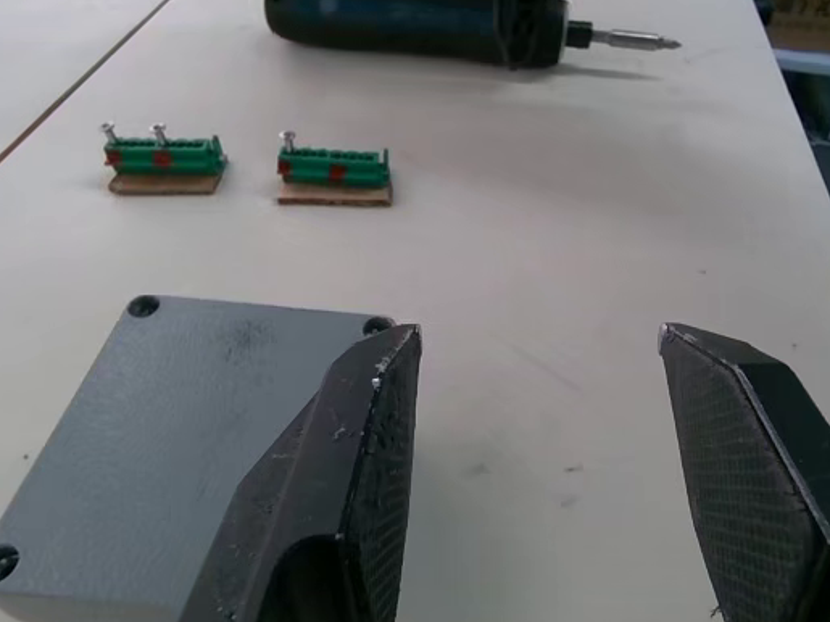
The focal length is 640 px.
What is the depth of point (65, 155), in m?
0.294
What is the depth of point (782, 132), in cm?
34.8
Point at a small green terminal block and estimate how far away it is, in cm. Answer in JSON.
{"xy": [298, 165], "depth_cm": 27.5}
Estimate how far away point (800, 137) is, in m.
0.345
